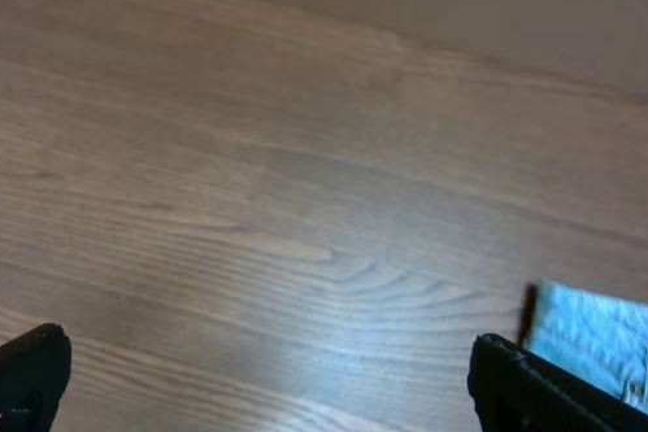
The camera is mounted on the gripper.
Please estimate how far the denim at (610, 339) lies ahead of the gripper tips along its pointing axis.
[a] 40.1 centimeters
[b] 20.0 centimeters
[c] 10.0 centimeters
b
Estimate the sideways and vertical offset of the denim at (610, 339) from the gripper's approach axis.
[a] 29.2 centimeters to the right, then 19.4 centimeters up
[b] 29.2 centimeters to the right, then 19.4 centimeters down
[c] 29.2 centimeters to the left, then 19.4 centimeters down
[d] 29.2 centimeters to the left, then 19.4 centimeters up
b
